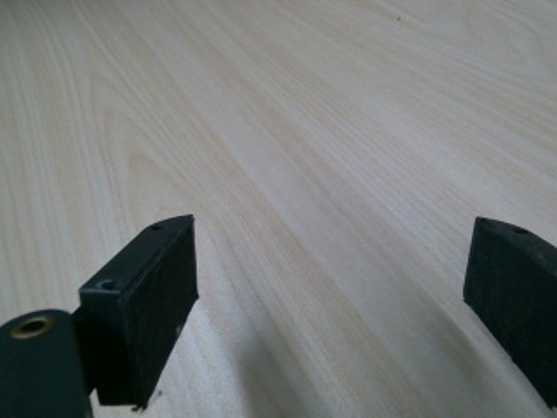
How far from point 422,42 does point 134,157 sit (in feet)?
0.487

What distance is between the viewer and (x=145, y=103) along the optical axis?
7.83 inches

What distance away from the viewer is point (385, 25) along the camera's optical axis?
0.197m

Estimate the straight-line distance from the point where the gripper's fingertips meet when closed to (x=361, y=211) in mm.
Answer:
29

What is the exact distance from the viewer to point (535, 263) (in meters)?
0.068

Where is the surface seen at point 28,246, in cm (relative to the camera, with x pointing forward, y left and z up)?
(15.8, 10.2, -1.5)

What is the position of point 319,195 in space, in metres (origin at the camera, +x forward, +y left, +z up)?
(0.143, -0.016, 0.005)

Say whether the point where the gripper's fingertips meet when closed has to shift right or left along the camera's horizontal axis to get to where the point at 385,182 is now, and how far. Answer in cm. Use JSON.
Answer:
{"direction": "right", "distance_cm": 2.7}

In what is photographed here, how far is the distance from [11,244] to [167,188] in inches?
2.68

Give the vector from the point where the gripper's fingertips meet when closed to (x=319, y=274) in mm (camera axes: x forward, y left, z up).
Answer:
(13, 0, -15)

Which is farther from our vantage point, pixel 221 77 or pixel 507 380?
pixel 221 77

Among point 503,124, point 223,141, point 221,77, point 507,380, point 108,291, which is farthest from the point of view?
point 221,77

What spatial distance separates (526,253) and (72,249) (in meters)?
0.153

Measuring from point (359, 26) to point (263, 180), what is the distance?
0.110m

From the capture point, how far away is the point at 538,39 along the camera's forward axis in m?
0.168

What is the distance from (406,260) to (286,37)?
0.482 feet

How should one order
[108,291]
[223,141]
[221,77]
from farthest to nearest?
[221,77]
[223,141]
[108,291]

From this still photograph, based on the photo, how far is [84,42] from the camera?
0.826ft

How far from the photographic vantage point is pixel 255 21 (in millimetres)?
225

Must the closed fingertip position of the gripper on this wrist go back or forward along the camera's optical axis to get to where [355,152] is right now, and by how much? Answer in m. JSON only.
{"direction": "forward", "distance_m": 0.040}

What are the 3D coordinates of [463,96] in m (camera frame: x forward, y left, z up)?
(0.157, -0.079, 0.048)

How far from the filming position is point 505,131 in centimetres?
14.2

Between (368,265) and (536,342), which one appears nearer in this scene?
(536,342)

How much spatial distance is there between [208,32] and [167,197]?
12.4 centimetres

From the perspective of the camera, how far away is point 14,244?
0.524 ft

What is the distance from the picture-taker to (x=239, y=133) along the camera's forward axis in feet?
0.562

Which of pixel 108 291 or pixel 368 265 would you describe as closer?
pixel 108 291
